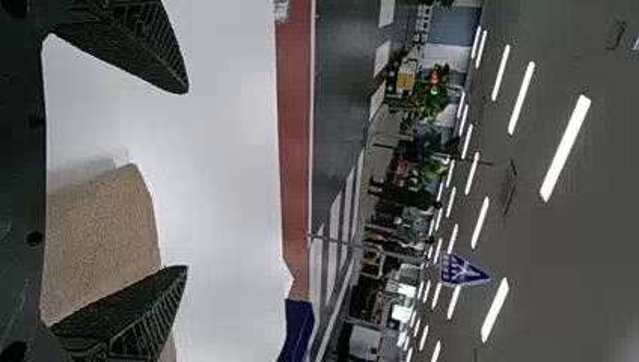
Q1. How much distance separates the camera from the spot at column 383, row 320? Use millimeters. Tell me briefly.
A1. The depth of the spot at column 383, row 320 is 8583mm.

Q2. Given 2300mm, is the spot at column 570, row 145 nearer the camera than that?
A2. no

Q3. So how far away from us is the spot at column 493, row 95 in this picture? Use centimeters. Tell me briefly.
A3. The estimated depth of the spot at column 493, row 95 from the camera is 728.9cm.

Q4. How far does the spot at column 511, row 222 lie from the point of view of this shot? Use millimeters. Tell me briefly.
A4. The spot at column 511, row 222 lies at roughly 4974mm from the camera.

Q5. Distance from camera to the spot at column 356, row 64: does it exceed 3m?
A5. yes

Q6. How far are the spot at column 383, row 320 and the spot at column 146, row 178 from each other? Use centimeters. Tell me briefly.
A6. Straight-line distance, the spot at column 383, row 320 to the spot at column 146, row 178: 923.1cm.

